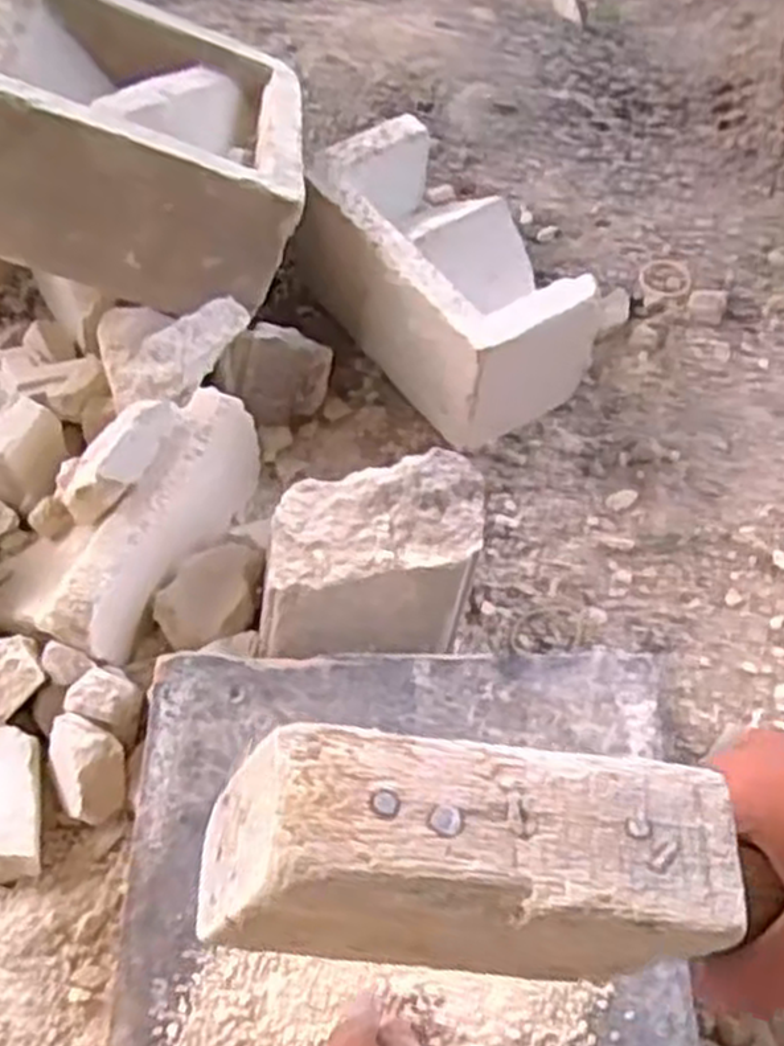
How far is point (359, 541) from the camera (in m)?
0.529
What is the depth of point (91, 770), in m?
0.505
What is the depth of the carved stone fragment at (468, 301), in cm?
68.9
